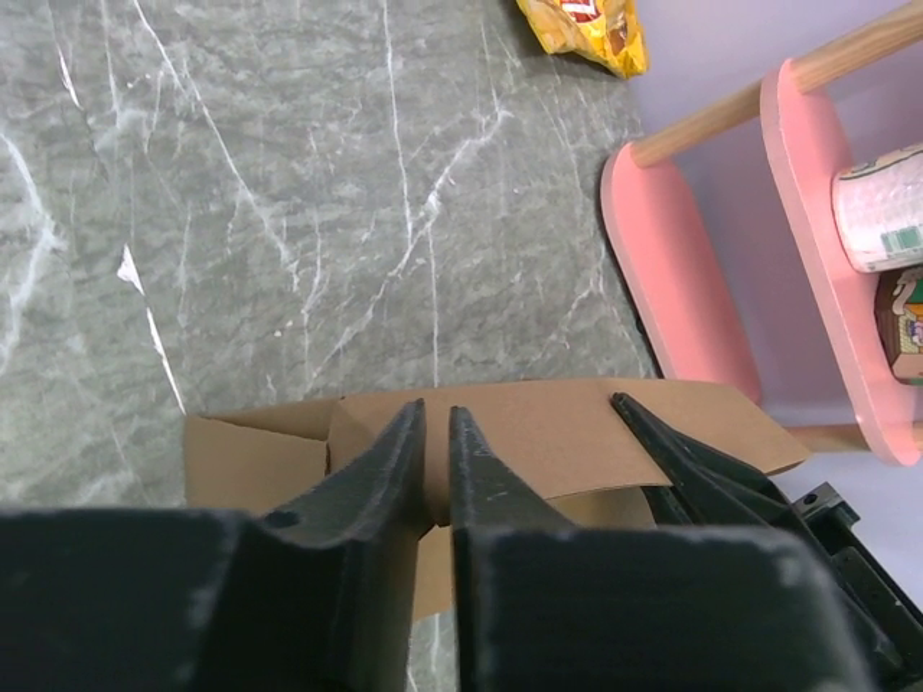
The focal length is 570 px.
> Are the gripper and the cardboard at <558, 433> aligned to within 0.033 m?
No
